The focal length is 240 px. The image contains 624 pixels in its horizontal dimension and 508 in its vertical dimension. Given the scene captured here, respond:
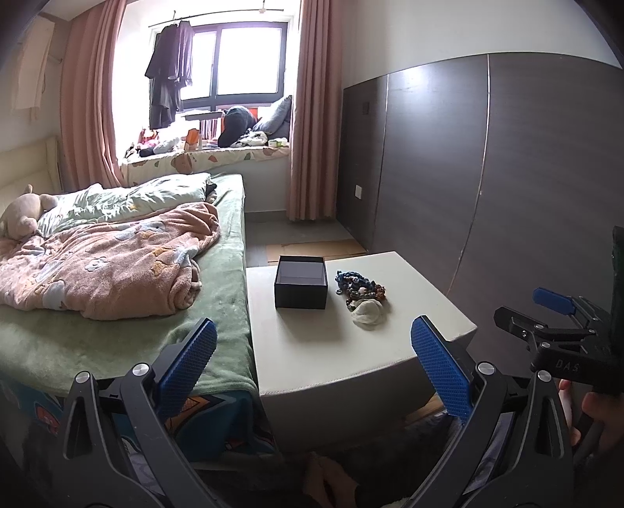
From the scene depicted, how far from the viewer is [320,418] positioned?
389mm

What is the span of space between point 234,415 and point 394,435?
1.850 ft

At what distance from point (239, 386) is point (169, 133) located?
2940 mm

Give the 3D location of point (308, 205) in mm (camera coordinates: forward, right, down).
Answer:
(2027, -32, -412)

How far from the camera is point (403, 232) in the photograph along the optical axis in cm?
124.6

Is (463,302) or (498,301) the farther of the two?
(463,302)

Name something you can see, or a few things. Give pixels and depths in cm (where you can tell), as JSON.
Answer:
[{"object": "bed", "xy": [116, 346], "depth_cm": 32.8}, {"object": "pale cream bracelet", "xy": [367, 312]}, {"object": "pink blanket", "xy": [108, 262], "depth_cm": 44.2}, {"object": "white low table", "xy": [332, 345], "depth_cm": 40.5}, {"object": "dark wardrobe wall", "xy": [508, 176], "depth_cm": 57.4}]

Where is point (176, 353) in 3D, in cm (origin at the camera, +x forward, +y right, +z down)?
(8.2, -5.6, 4.1)

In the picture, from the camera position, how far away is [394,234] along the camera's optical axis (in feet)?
4.379

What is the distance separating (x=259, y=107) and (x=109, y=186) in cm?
188.1

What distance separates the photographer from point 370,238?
5.347ft

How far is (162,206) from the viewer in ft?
2.915

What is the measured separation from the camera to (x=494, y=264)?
0.679 meters

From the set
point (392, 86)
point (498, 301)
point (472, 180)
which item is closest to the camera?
point (498, 301)

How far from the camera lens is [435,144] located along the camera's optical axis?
0.904 metres

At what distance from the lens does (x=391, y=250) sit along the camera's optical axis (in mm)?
1385

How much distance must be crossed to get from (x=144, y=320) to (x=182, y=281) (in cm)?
12.8
